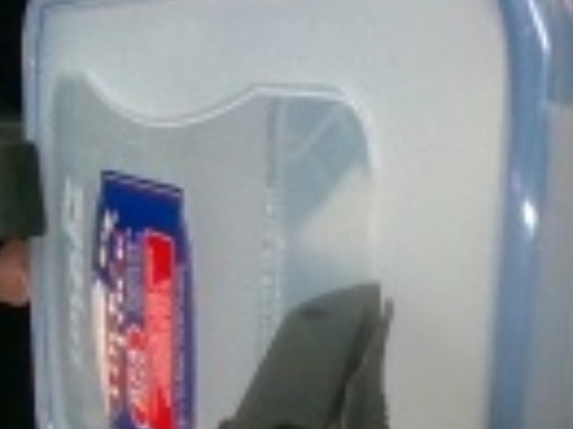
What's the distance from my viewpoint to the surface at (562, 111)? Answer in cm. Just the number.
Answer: 8.1
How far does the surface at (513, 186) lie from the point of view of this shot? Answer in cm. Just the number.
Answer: 8.4
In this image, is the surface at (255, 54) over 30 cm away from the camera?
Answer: No.
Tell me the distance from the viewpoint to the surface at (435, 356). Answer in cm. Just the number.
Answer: 9.1
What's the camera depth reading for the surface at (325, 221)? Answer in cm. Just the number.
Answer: 12.0
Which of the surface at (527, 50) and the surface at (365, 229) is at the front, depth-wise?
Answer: surface at (527, 50)
